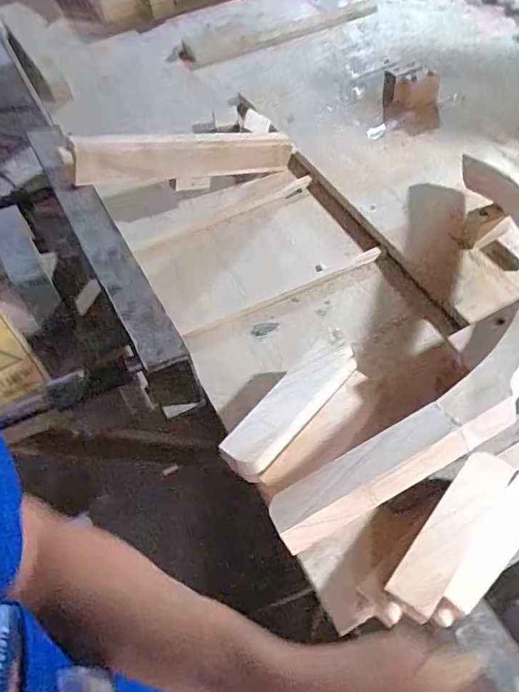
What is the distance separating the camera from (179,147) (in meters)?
0.773

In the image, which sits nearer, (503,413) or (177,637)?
(177,637)

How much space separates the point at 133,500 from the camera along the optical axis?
0.580 metres

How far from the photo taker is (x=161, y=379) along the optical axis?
598 mm

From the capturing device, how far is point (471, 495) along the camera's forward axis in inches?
18.57

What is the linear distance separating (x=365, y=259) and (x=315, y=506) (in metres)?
0.439

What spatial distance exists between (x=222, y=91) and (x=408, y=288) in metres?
0.756

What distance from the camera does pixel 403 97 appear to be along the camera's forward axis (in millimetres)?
943

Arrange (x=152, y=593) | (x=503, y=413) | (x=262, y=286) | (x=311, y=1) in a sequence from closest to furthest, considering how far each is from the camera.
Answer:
(x=152, y=593) < (x=503, y=413) < (x=262, y=286) < (x=311, y=1)

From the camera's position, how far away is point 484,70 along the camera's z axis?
1043mm

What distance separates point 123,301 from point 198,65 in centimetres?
79.6

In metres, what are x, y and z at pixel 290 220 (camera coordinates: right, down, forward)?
(0.049, -0.190, 0.827)

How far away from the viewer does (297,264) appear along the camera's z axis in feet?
2.527

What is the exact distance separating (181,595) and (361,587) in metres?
0.221

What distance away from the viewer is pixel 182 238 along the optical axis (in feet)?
2.729

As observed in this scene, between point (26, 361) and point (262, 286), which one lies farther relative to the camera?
point (262, 286)

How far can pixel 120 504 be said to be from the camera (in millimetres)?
578

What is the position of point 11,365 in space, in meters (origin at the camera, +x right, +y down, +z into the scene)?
(-0.308, 0.028, 0.663)

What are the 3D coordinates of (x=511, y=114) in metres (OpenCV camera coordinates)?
(0.449, -0.406, 0.950)

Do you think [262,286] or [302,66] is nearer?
[262,286]

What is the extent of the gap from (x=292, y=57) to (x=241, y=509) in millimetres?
912

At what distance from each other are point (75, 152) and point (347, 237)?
0.379 metres

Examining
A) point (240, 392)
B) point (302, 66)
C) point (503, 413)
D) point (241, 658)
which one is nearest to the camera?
point (241, 658)
